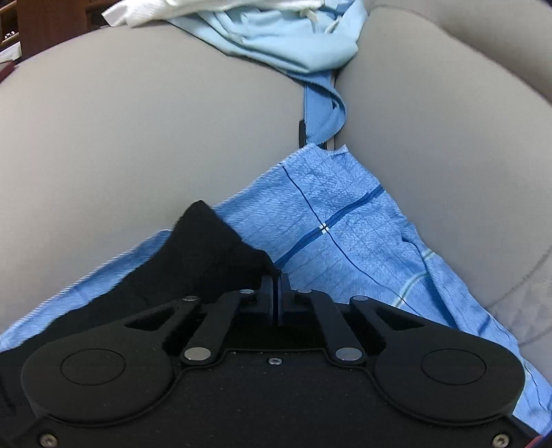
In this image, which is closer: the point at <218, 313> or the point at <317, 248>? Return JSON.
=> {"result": "point at <218, 313>"}
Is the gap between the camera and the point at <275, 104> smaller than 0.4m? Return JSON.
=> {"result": true}
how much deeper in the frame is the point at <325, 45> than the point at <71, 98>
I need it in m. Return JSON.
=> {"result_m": 0.10}
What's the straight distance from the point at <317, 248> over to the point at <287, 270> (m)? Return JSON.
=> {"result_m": 0.04}
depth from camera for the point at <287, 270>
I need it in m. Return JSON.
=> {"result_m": 0.21}
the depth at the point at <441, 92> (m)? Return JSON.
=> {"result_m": 0.20}
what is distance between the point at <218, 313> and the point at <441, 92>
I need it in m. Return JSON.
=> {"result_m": 0.28}
